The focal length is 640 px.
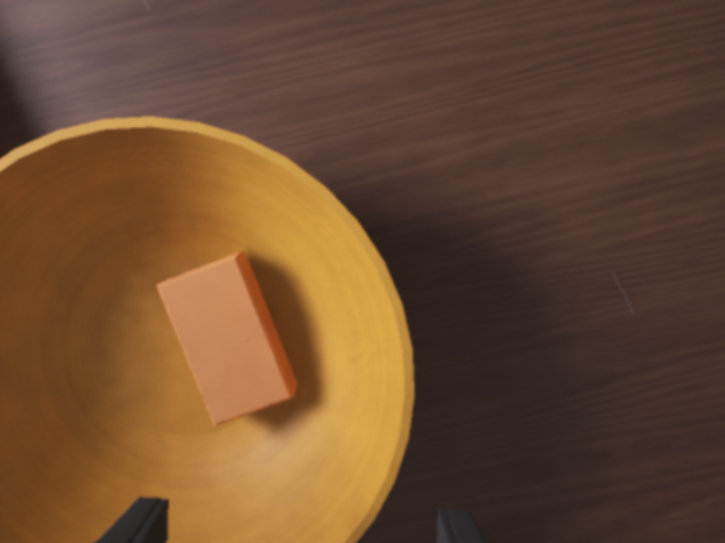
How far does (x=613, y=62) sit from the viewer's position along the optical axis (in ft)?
0.81

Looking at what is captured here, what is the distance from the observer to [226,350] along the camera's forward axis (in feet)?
0.76

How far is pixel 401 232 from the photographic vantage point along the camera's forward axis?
255 mm

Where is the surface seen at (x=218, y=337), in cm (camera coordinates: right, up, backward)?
(-5.3, -2.4, -23.2)

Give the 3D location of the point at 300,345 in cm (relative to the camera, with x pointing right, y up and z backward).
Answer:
(-2.5, -2.9, -25.3)

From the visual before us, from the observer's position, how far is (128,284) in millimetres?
250

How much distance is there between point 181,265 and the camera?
250 millimetres

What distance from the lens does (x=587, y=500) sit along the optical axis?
0.27 m

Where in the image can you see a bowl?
(105, 389)

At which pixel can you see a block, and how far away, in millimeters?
(229,337), 232 millimeters

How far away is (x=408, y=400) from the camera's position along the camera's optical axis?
0.21 metres

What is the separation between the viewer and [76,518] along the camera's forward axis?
0.777ft
